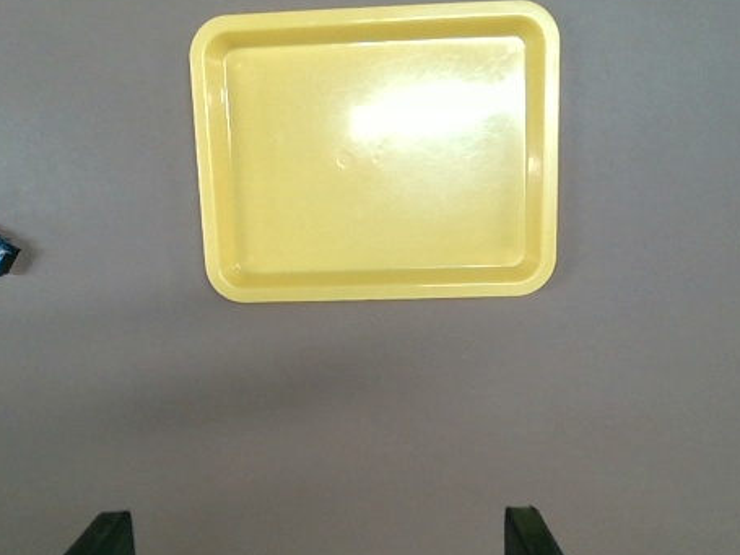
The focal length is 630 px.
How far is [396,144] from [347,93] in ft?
0.22

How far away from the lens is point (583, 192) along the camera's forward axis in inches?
23.79

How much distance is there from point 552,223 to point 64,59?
495mm

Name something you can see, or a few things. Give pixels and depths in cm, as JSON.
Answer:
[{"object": "yellow tray", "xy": [374, 150], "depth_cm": 60.6}]

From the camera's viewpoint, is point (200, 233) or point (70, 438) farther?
point (70, 438)

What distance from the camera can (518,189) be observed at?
1.995 feet

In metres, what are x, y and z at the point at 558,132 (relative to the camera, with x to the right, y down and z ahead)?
(0.177, -0.136, 0.596)

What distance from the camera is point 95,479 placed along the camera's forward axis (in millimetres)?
674

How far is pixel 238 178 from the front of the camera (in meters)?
0.62

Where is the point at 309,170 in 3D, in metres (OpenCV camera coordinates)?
(-0.058, -0.104, 0.612)

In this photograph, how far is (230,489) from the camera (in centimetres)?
66.9

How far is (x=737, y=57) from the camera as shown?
57.9cm

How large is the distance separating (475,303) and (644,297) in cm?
16.5

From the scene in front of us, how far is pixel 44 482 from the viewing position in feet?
2.22

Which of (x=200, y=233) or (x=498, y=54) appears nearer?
(x=498, y=54)

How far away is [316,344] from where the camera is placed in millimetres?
639

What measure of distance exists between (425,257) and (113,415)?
1.214 feet

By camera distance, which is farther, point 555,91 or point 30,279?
point 30,279
